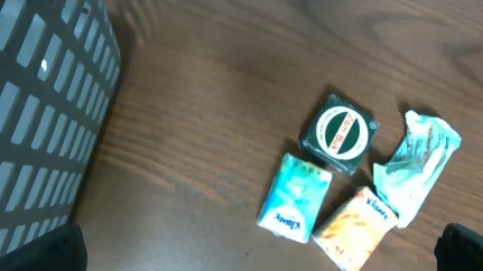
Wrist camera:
more distant of the mint packet at <302, 181> / the grey basket at <10, 55>:
mint packet
required jaw opening for the mint packet at <302, 181> (cm):
5
max dimension of the mint packet at <302, 181> (cm):
7
